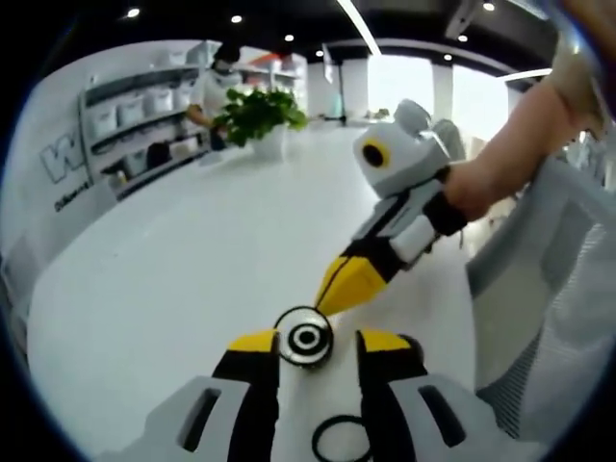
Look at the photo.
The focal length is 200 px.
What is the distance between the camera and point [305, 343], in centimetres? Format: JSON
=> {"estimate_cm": 14.2}
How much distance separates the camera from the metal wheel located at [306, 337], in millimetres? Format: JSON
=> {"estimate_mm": 145}
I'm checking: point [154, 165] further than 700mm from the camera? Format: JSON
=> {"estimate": true}
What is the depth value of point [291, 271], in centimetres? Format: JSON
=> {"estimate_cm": 23.6}
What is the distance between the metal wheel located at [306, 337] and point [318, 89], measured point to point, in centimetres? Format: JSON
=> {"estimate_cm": 533.0}
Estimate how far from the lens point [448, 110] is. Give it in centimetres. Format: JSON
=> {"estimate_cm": 342.6}
